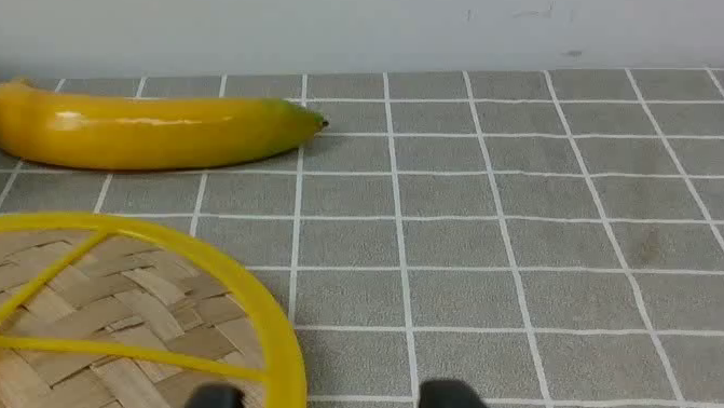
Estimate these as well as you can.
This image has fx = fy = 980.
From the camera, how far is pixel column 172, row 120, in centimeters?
46.5 cm
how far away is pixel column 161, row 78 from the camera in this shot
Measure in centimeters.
56.7 cm
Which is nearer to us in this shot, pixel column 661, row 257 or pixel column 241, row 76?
pixel column 661, row 257
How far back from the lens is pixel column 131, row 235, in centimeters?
40.2 cm
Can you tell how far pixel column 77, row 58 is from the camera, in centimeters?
56.8 cm
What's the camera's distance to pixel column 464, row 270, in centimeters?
41.5 cm
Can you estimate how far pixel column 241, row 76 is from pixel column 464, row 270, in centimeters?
22.0 cm
